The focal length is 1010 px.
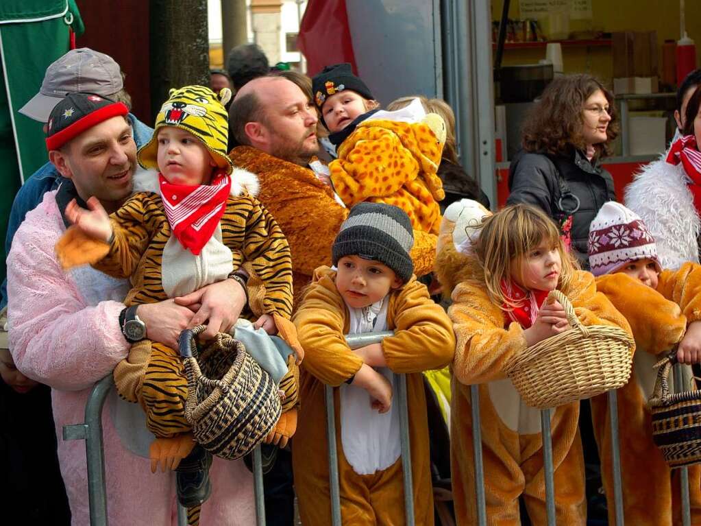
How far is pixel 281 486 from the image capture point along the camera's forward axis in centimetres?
370

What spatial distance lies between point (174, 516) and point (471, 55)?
364cm

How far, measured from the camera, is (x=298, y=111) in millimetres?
3980

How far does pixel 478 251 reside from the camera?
3639 mm

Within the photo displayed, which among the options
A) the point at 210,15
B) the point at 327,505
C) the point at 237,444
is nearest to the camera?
the point at 237,444

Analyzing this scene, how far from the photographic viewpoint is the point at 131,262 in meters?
3.12

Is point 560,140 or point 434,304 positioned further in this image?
point 560,140

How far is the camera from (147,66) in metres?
7.31

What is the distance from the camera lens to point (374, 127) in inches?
165

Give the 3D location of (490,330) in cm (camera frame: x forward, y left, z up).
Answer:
(338, -47, -23)

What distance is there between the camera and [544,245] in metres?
3.53

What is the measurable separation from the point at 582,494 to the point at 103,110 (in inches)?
83.3

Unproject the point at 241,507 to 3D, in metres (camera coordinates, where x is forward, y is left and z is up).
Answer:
(3.29, 0.35, -0.79)

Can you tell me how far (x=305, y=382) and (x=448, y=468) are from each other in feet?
2.78

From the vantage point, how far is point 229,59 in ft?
21.4

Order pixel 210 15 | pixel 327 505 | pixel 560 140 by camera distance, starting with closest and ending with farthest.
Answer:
1. pixel 327 505
2. pixel 560 140
3. pixel 210 15

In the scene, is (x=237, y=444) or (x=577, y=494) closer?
(x=237, y=444)

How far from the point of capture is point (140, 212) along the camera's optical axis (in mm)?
3119

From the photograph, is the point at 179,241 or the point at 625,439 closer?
the point at 179,241

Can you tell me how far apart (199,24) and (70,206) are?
3.44m

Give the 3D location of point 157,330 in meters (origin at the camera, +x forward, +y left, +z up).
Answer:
(3.01, 0.57, -0.20)

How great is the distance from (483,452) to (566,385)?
0.57 m

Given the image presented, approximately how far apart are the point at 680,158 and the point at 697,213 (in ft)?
0.90
